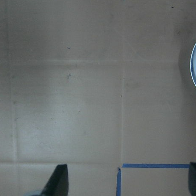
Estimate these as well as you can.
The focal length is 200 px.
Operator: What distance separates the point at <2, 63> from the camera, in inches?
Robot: Approximately 17.8 inches.
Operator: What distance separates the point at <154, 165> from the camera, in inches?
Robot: Approximately 18.0 inches.
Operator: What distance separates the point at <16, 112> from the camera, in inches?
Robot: Approximately 18.3 inches.
